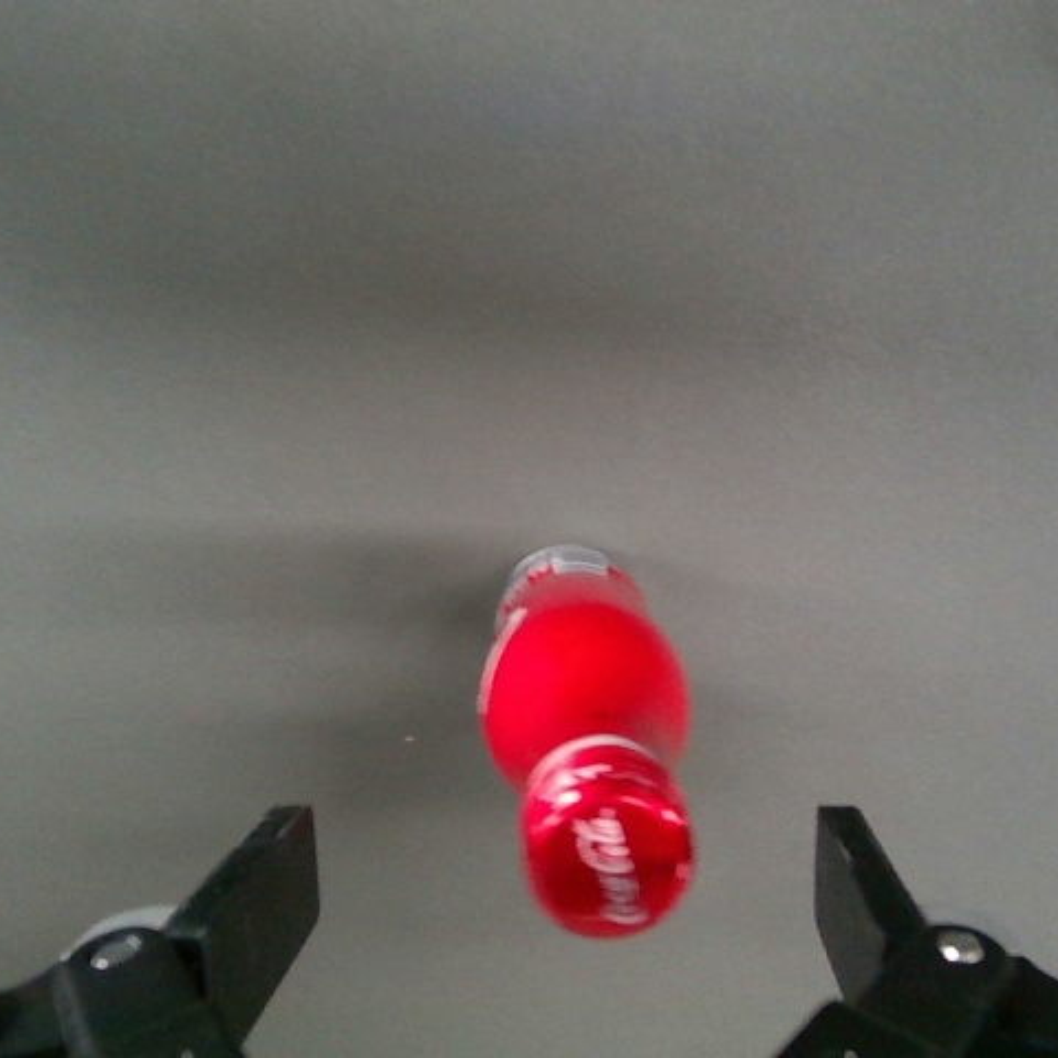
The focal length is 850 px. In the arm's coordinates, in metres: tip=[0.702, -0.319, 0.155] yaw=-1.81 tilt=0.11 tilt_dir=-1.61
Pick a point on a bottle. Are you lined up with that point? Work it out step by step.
Bottle: pixel (583, 704)
Where the gripper would land: (556, 822)
Error right in the picture ≈ 0.006 m
Error up in the picture ≈ 0.016 m
Picture right, in the arm's axes = (cos(yaw), sin(yaw)) = (cos(-1.81), sin(-1.81)) = (-0.237, -0.972)
Picture up, in the arm's axes = (-sin(yaw), cos(yaw)) = (0.972, -0.237)
Move = error right * picture right + error up * picture up = 0.006 * (-0.237, -0.972) + 0.016 * (0.972, -0.237) = (0.014, -0.010) m
Target = tip + move = (0.702, -0.319) + (0.014, -0.010) = (0.716, -0.329) m
Length of the move = sqrt(0.014^2 + (-0.010)^2) = 0.017 m
Lined up (within 0.02 m)? 0.017 < 0.02, so yes
